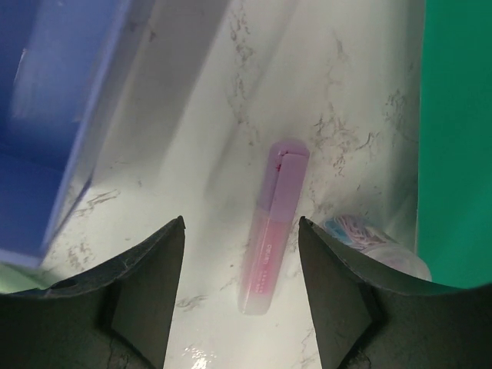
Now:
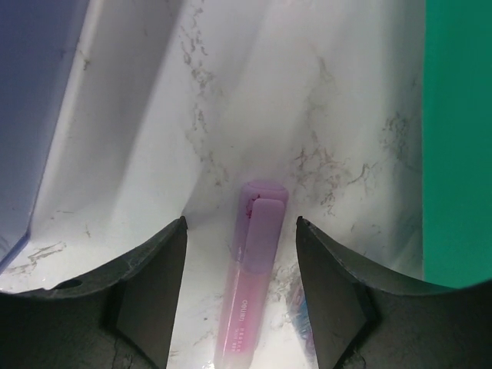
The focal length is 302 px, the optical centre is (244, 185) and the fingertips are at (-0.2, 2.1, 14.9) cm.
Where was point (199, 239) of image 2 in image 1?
[231, 192]
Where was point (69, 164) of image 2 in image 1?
[129, 122]
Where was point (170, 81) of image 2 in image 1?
[218, 54]
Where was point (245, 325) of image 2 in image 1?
[268, 268]
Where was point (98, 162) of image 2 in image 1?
[153, 122]
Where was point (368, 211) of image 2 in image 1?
[371, 174]
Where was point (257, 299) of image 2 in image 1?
[279, 244]
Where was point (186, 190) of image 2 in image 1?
[224, 148]
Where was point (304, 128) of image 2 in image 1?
[323, 100]
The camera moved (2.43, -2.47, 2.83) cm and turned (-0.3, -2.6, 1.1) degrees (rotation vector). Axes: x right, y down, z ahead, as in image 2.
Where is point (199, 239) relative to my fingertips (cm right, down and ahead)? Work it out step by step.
Match in image 1: (231, 192)
Lens distortion: small
Corrected for the turn = (231, 192) rotated by (0.3, 2.6, -1.1) degrees = (245, 191)
Parallax in y = 191 − 239 = -48 px
Pixels from centre = 191 − 185 = 6 px
Depth = (focal length × move down − pixels from centre × move ahead) ÷ parallax = (302 × (-2.47) − 6 × 2.83) ÷ (-48) = (-745.94 − 16.98) ÷ (-48) = -762.92 ÷ (-48) = 15.9 cm
Right of the camera = (x − centre x) × depth ÷ focal length = (199 − 244) × 15.9 ÷ 302 = -2.4 cm
Down from the camera = (y − centre y) × depth ÷ focal length = (239 − 185) × 15.9 ÷ 302 = 2.8 cm
From the fingertips = (right, down, depth) − fingertips = (-2.4, 2.8, 15.9) − (-0.2, 2.1, 14.9) = (-2.2, 0.7, 1.0) cm
Between the fingers? maybe
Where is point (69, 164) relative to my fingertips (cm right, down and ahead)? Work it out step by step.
Match in image 1: (129, 122)
Lens distortion: small
Corrected for the turn = (129, 122) rotated by (0.3, 2.6, -1.1) degrees = (143, 123)
Parallax in x = 143 − 69 = 74 px
Pixels from centre = 143 − 244 = -101 px
Depth = (focal length × move right − pixels from centre × move ahead) ÷ parallax = (302 × 2.43 − (-101) × 2.83) ÷ 74 = (733.86 − (-285.83)) ÷ 74 = 1019.69 ÷ 74 = 13.8 cm
Right of the camera = (x − centre x) × depth ÷ focal length = (69 − 244) × 13.8 ÷ 302 = -8.0 cm
Down from the camera = (y − centre y) × depth ÷ focal length = (164 − 185) × 13.8 ÷ 302 = -1.0 cm
From the fingertips = (right, down, depth) − fingertips = (-8.0, -1.0, 13.8) − (-0.2, 2.1, 14.9) = (-7.8, -3.1, -1.1) cm
Between the fingers? no
